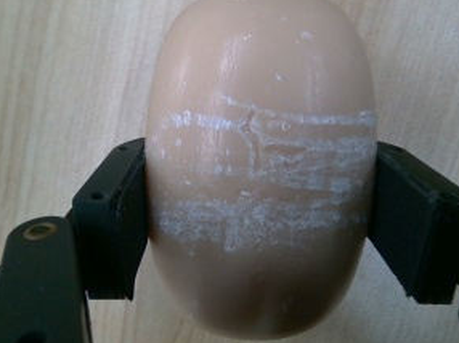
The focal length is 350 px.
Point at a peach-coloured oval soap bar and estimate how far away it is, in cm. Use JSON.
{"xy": [260, 122], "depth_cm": 6.9}
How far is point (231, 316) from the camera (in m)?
0.077
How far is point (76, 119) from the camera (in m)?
0.113
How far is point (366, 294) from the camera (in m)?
0.118
